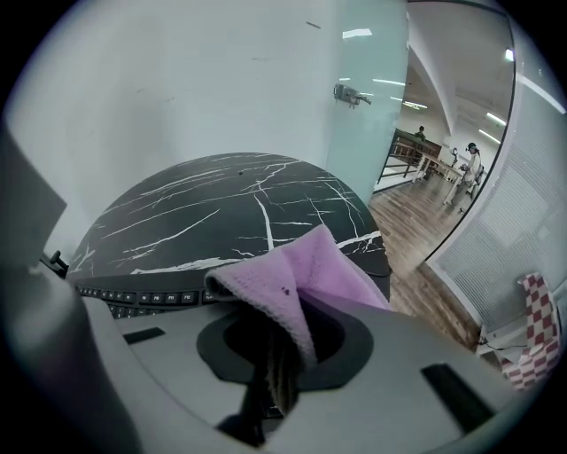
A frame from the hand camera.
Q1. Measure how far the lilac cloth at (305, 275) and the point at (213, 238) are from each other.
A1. 0.15 meters.

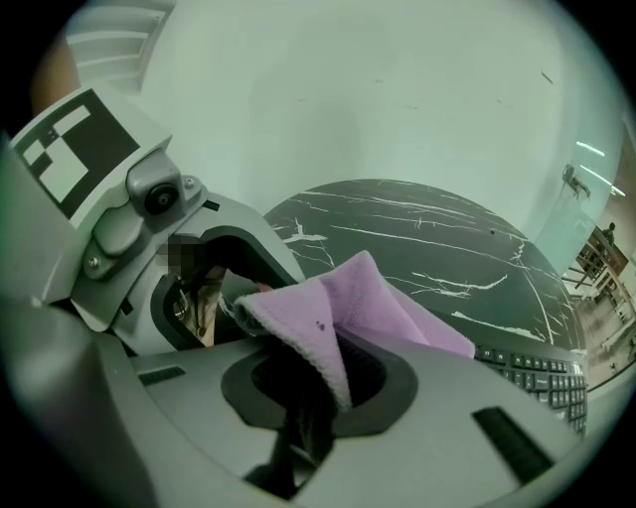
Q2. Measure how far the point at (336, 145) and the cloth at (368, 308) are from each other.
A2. 0.57 meters.

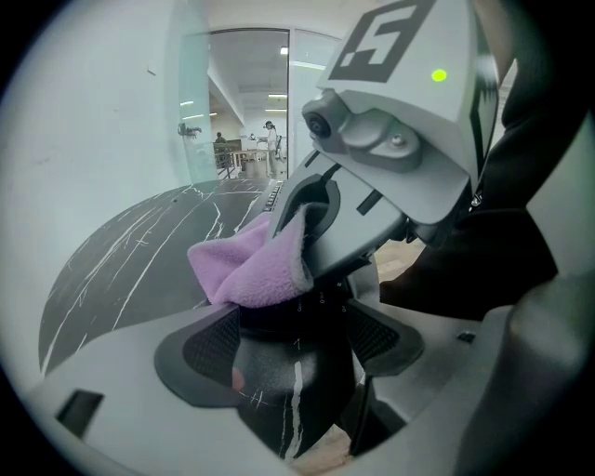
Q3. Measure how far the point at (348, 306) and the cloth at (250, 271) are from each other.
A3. 0.07 meters.

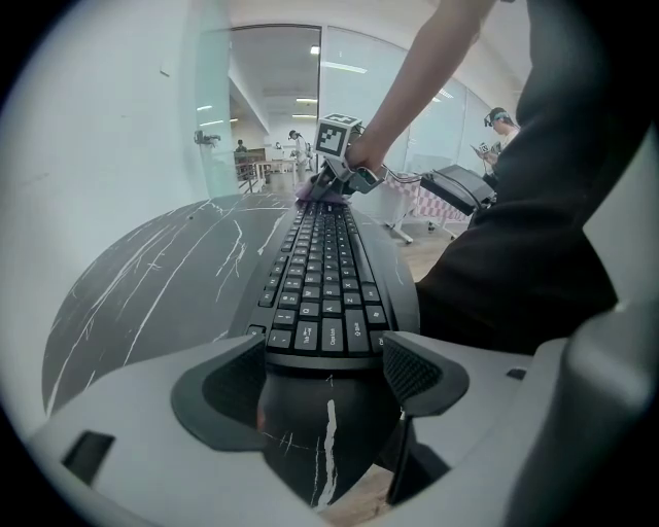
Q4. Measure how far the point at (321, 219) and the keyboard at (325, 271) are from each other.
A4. 0.11 meters.

